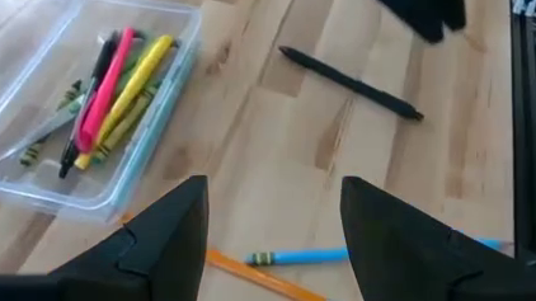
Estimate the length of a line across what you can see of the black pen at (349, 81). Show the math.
Real size ≈ 14.3 cm
Opposite edges: (281, 47), (422, 118)
Apparent size = √((422 - 281)² + (118 - 47)²) = 158 px
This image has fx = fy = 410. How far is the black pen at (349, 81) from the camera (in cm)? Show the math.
Distance from the camera = focal length · real size / apparent size = 410 · 14.3 / 158 = 37.1 cm
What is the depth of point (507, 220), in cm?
29.7
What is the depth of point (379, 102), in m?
0.36
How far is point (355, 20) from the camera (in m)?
0.43
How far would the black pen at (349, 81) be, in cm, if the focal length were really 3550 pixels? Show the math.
Distance from the camera = focal length · real size / apparent size = 3550 · 14.3 / 158 = 321.3 cm
